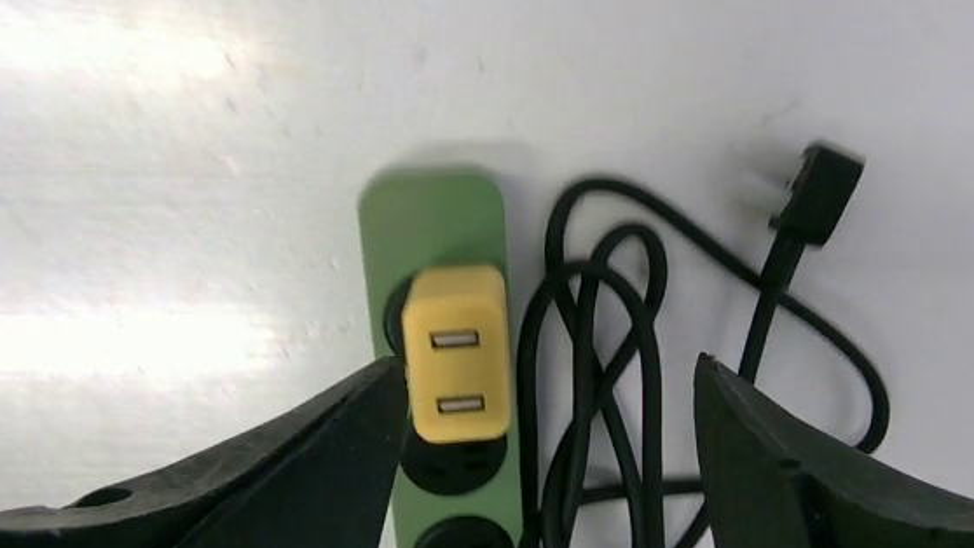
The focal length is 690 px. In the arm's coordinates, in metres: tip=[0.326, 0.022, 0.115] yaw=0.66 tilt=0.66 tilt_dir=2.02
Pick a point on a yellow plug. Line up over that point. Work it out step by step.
Yellow plug: pixel (456, 374)
Going straight down, the gripper lands at: (511, 273)
Offset right in the picture ≈ -0.020 m
Offset up in the picture ≈ -0.010 m
Picture right, in the arm's axes = (cos(yaw), sin(yaw)) = (cos(0.66), sin(0.66)) = (0.790, 0.613)
Picture up, in the arm's axes = (-sin(yaw), cos(yaw)) = (-0.613, 0.790)
Move = offset right × picture right + offset up × picture up = -0.020 × (0.790, 0.613) + (-0.010) × (-0.613, 0.790) = (-0.010, -0.020) m
New position = tip + move = (0.326, 0.022) + (-0.010, -0.020) = (0.316, 0.002) m
Distance to move = √((-0.010)² + (-0.020)²) = 0.022 m
Lined up before the move (within 0.02 m)? 0.022 ≥ 0.02, so no
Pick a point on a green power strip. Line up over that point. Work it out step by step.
Green power strip: pixel (437, 232)
Going straight down, the gripper lands at: (511, 273)
Offset right in the picture ≈ -0.025 m
Offset up in the picture ≈ 0.020 m
Picture right, in the arm's axes = (cos(yaw), sin(yaw)) = (cos(0.66), sin(0.66)) = (0.790, 0.613)
Picture up, in the arm's axes = (-sin(yaw), cos(yaw)) = (-0.613, 0.790)
Move = offset right × picture right + offset up × picture up = -0.025 × (0.790, 0.613) + 0.020 × (-0.613, 0.790) = (-0.032, 0.000) m
New position = tip + move = (0.326, 0.022) + (-0.032, 0.000) = (0.294, 0.022) m
Distance to move = √((-0.032)² + 0.000²) = 0.032 m
Lined up before the move (within 0.02 m)? 0.032 ≥ 0.02, so no
